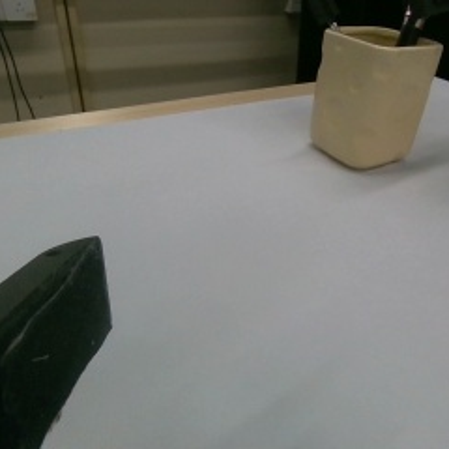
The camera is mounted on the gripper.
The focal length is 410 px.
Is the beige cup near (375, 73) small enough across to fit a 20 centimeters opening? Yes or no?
Yes.
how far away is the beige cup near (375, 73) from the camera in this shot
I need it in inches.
12.7 inches.
